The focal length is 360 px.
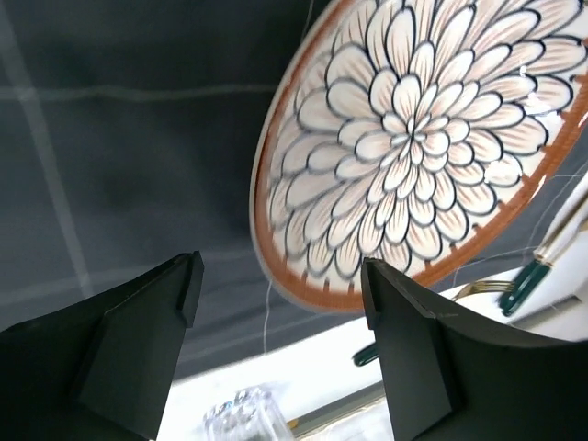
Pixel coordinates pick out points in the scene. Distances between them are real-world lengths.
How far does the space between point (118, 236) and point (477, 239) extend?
221 millimetres

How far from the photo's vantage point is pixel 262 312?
244 mm

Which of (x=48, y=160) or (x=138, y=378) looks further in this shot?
(x=48, y=160)

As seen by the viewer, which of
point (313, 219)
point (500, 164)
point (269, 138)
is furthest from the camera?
point (500, 164)

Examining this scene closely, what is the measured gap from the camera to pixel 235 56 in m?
0.13

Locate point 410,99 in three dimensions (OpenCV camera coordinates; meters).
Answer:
(0.057, -0.061, 0.178)

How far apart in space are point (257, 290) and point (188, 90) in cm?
13.1

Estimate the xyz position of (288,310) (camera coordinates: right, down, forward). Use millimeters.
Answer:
(-4, 62, 256)

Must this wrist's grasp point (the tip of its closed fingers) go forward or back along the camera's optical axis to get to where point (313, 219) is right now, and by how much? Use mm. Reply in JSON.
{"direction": "forward", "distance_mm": 44}

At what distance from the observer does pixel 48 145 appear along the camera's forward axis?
0.410 ft

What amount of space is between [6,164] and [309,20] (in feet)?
0.40

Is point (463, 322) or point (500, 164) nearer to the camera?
point (463, 322)

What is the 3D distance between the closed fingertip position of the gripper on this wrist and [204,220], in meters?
0.05

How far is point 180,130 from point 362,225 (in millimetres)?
122

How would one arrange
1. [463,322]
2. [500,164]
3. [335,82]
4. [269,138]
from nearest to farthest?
[463,322]
[269,138]
[335,82]
[500,164]

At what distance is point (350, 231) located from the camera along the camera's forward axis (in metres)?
0.22

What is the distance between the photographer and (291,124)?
145mm

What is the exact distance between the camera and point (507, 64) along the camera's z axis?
0.19 meters

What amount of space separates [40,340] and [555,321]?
828mm

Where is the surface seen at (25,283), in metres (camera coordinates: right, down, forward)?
(-0.116, 0.026, 0.153)

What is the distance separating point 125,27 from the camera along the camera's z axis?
0.11m

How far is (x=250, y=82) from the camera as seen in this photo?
5.62 inches

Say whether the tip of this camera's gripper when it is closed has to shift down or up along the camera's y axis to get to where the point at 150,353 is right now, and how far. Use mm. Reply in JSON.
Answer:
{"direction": "down", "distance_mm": 22}

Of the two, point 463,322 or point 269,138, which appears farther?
point 269,138

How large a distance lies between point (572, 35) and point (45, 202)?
0.25 m

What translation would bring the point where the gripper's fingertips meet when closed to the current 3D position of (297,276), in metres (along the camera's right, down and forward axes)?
(0.008, 0.010, 0.037)

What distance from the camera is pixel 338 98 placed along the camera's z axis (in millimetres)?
157
